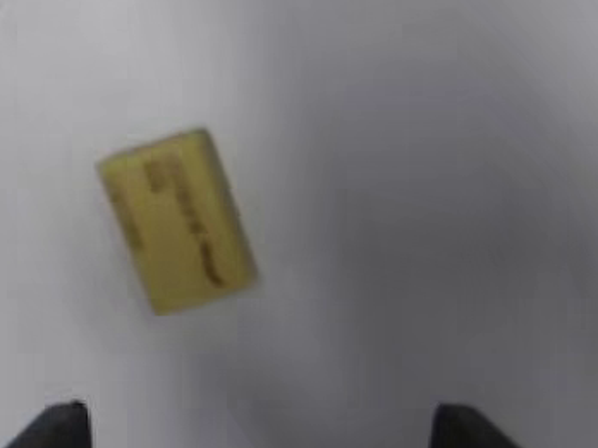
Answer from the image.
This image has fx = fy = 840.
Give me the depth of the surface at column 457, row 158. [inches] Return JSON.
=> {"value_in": 6.9}
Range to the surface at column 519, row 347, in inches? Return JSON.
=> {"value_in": 7.2}
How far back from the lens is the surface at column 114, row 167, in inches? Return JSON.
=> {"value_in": 6.3}
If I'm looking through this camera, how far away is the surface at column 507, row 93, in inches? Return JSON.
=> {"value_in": 6.8}
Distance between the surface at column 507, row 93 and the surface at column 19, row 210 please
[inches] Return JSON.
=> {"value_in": 4.0}
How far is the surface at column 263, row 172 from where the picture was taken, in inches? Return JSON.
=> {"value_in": 6.8}
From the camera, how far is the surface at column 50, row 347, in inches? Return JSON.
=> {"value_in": 7.1}
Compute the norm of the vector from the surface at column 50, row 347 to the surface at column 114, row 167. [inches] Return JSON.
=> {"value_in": 1.8}
